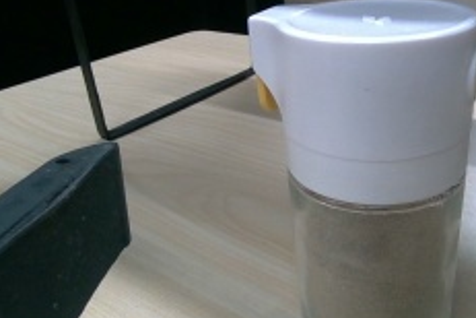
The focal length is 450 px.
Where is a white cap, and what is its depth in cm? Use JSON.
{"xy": [365, 62], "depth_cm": 11.4}
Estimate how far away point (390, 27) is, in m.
0.120
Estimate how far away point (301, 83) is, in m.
0.125
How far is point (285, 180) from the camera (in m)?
0.302
